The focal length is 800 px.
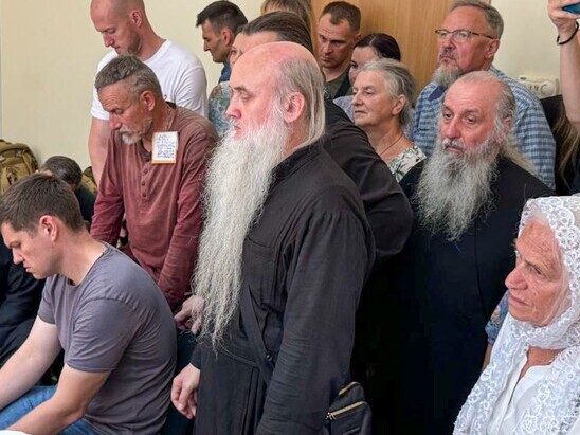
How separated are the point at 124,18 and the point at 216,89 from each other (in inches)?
21.4

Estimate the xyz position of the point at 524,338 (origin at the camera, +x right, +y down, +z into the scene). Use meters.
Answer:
(0.52, 0.27, 1.79)

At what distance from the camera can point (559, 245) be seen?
1672 millimetres

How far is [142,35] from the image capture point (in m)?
3.75

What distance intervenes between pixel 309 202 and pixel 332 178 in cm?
9

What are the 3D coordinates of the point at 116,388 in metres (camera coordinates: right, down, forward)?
(-0.55, 0.54, 2.51)

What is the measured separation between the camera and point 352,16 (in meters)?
4.37

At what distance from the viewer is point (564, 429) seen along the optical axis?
5.41ft

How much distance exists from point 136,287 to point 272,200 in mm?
660

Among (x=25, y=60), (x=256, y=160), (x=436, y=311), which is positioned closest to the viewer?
(x=256, y=160)

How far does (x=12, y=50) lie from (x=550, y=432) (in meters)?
6.84

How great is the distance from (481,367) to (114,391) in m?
1.13

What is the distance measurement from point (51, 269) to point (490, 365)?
4.45ft

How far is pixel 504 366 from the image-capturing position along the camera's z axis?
1.88 meters

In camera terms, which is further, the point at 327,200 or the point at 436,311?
the point at 436,311

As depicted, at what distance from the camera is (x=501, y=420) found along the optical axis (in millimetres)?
1841

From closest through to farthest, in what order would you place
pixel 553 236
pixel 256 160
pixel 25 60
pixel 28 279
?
pixel 553 236 < pixel 256 160 < pixel 28 279 < pixel 25 60

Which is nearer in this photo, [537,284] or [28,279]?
[537,284]

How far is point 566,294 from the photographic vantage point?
1.66 metres

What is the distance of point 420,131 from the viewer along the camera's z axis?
3416 mm

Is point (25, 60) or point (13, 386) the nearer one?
point (13, 386)

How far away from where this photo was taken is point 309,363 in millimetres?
1814

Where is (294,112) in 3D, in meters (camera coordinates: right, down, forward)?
(0.01, -0.26, 1.98)
